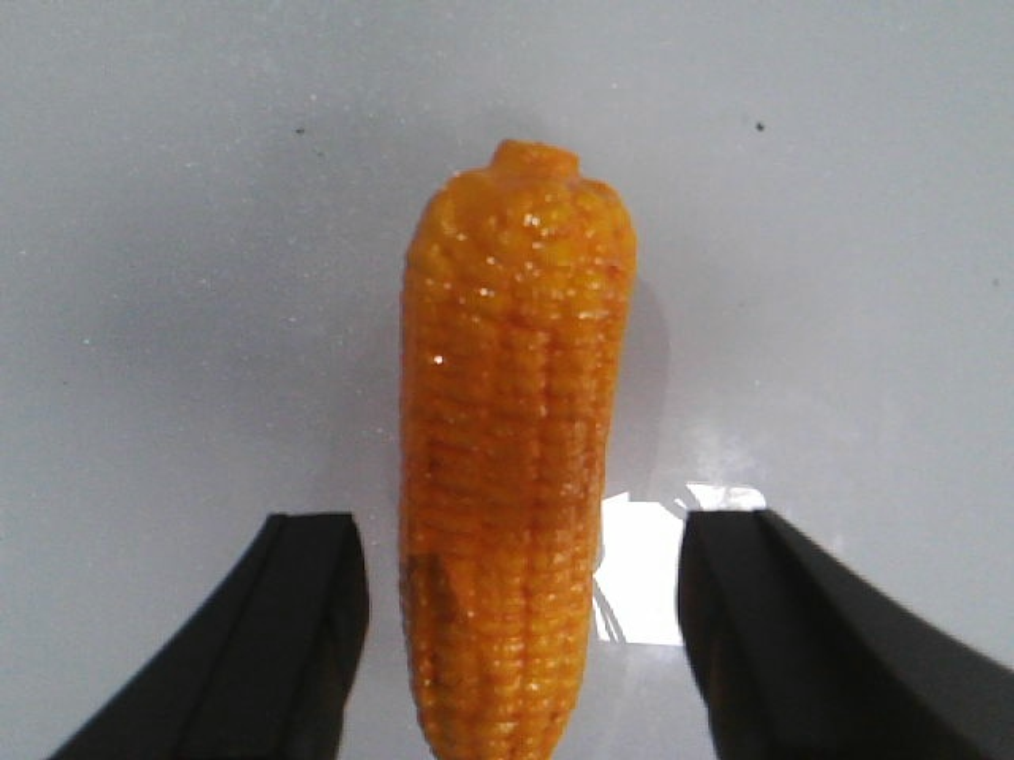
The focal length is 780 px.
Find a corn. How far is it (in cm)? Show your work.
Pixel: (515, 445)
Opposite edges: (402, 439), (606, 466)
Size in pixels = √((606 − 402)² + (466 − 439)²) = 206 px
Physical size ≈ 3.9 cm
Depth = focal length × physical size / size in pixels = 780 × 3.9 / 206 = 14.8 cm
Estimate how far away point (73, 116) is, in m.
0.18
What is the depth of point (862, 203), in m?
0.18
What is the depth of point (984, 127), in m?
0.18
